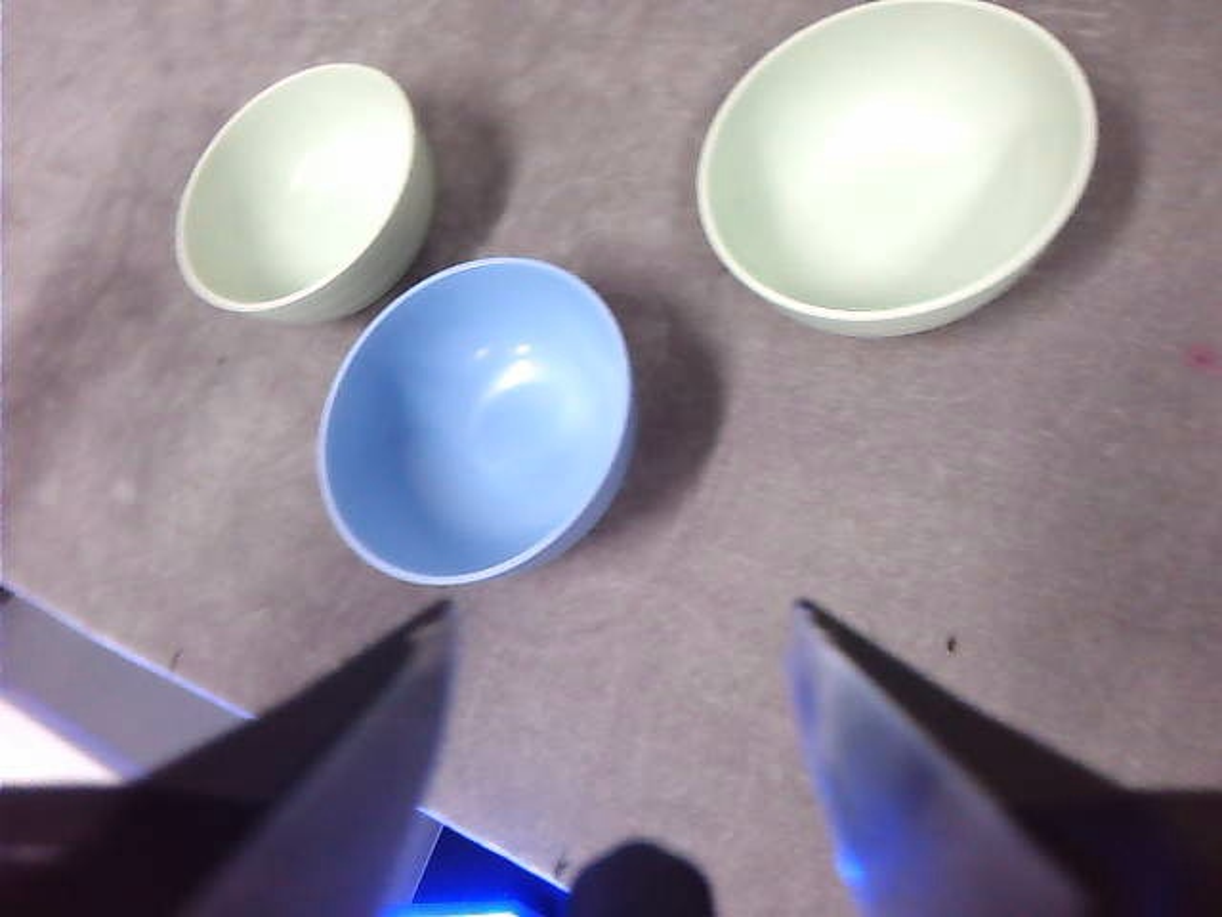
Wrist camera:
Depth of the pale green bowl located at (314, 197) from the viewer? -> 18.5 inches
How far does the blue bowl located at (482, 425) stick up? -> 2.0 inches
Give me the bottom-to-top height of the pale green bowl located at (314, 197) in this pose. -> 2.1 inches
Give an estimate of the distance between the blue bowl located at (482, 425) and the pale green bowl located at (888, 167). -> 8.3 inches
